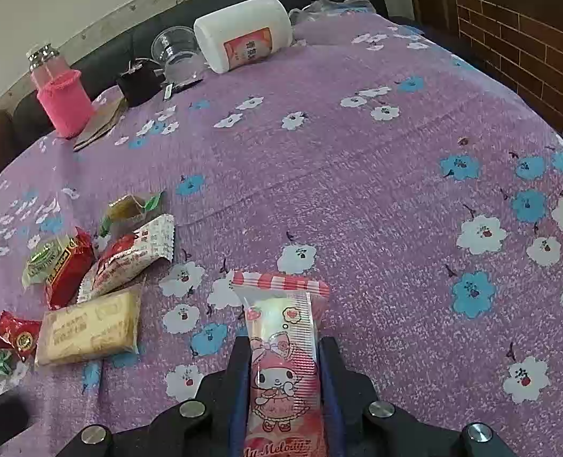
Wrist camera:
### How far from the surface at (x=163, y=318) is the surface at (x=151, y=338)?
1.2 centimeters

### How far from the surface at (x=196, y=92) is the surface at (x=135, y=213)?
22.9 centimeters

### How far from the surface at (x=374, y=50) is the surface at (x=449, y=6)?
102.8 centimeters

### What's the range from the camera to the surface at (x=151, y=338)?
15.2 centimeters

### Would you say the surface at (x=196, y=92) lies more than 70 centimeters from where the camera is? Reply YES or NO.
NO

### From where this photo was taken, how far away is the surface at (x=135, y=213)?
21.6 centimeters

